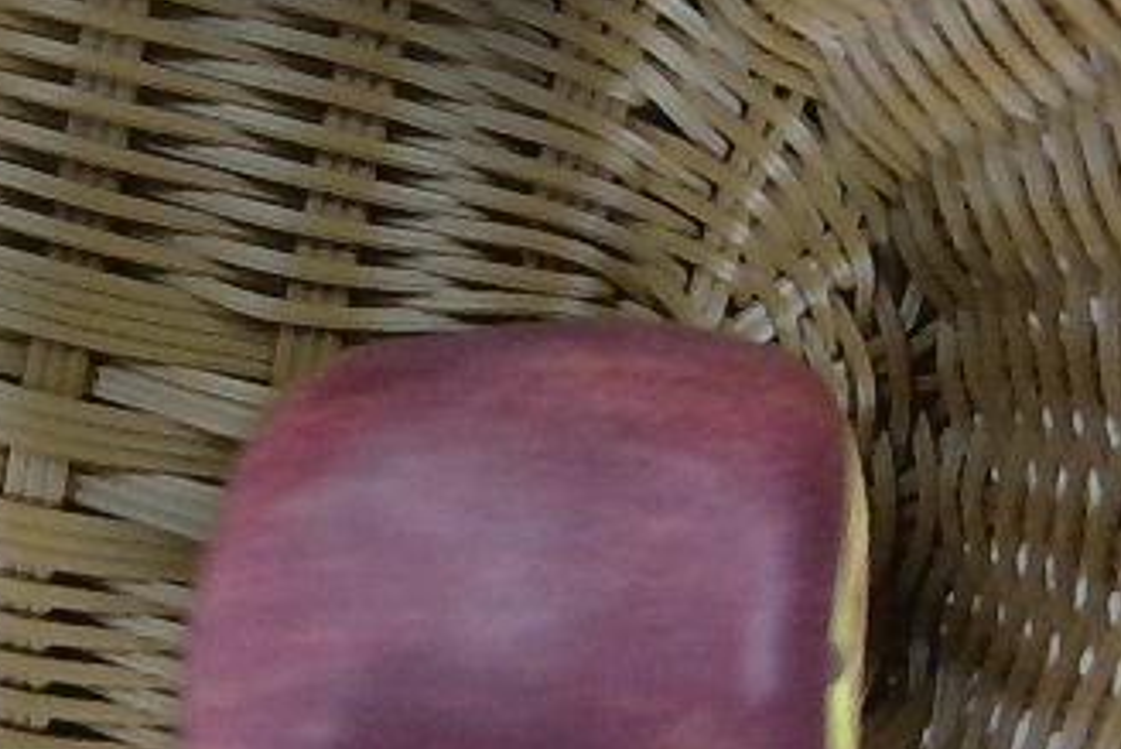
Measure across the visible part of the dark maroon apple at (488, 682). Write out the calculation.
True size ~ 7.1 cm
Opposite edges: (188, 668), (851, 701)
Size in the image = sqrt((851 - 188)**2 + (701 - 668)**2) = 664 px
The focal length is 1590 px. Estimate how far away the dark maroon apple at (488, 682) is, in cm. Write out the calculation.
Depth = focal length * true size / size in the image = 1590 * 7.1 / 664 = 17.0 cm
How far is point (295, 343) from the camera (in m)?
0.219
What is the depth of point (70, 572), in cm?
22.5
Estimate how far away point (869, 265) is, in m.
0.223
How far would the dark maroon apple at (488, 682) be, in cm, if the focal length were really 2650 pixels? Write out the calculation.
Depth = focal length * true size / size in the image = 2650 * 7.1 / 664 = 28.3 cm
